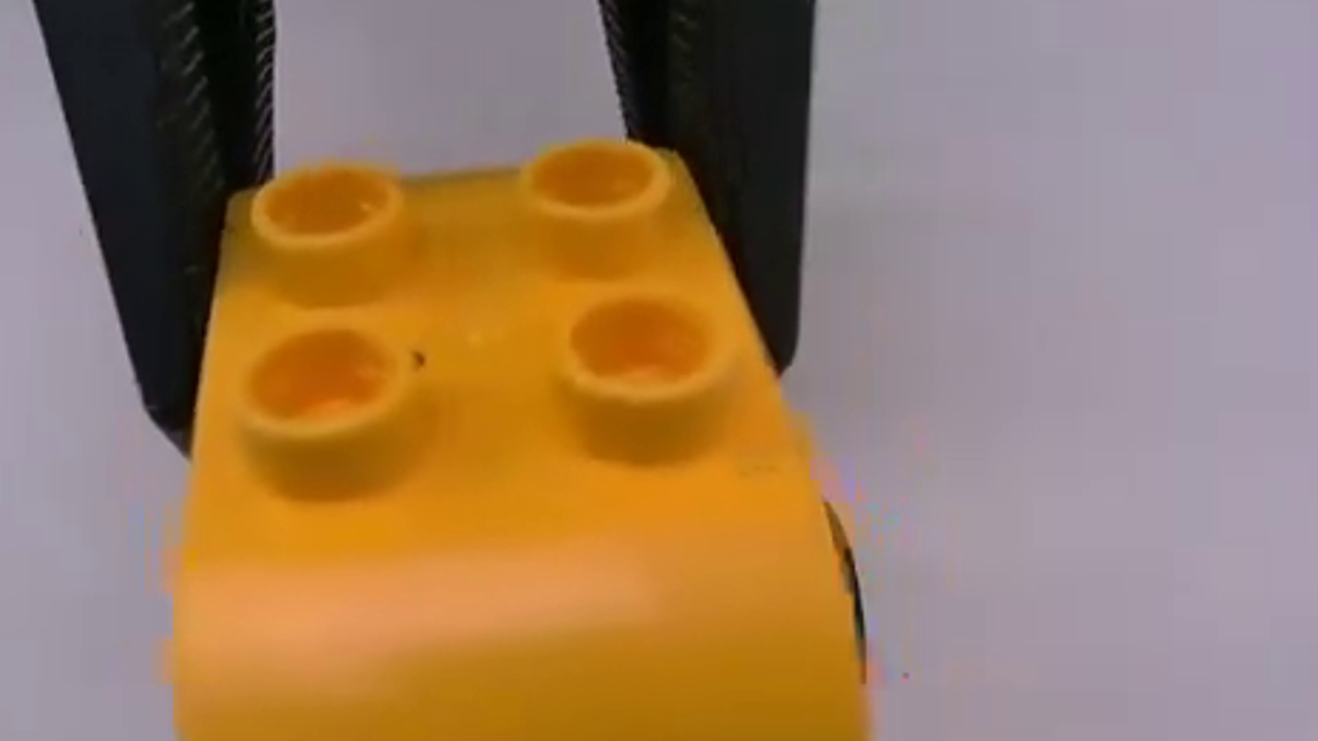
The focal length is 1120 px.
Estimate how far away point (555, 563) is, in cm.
5.4
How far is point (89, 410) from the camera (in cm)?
15.9
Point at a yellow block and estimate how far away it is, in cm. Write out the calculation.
Location: (521, 702)
Opposite edges: (178, 618), (830, 541)
Apparent span = √((830 - 178)² + (618 - 541)²) = 657 px
Physical span ≈ 3.2 cm
Depth = focal length · physical span / apparent span = 1120 · 3.2 / 657 = 5.5 cm
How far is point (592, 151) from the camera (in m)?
0.07
